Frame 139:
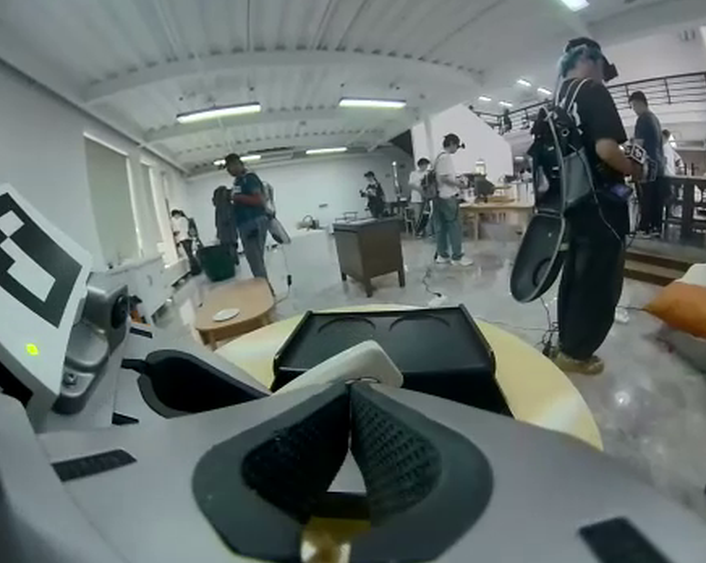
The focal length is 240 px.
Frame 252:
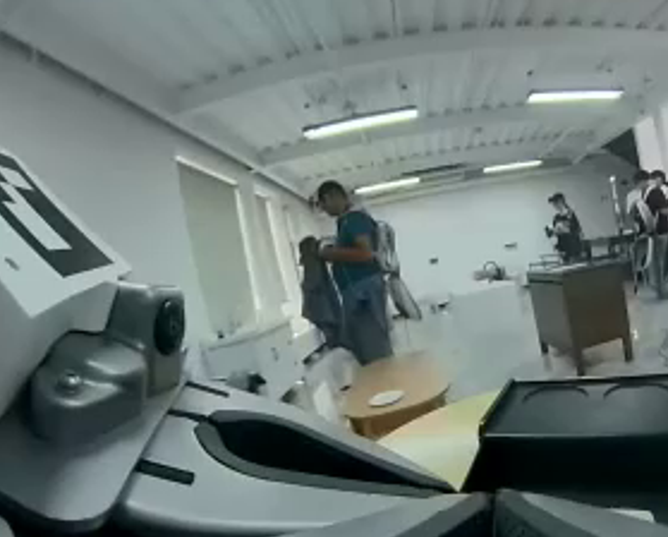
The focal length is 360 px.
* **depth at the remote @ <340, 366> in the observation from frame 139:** 0.5 feet
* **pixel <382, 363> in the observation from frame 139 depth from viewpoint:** 0.5 feet
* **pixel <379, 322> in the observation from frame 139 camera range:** 1.2 feet
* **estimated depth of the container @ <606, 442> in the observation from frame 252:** 0.8 feet
